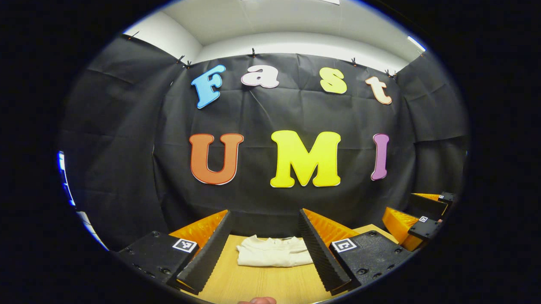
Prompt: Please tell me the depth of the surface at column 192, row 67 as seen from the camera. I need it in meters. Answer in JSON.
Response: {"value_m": 0.696}

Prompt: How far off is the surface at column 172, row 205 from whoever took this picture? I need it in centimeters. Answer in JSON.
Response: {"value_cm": 59.8}

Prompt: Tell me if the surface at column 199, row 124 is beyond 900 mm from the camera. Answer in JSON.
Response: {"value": false}

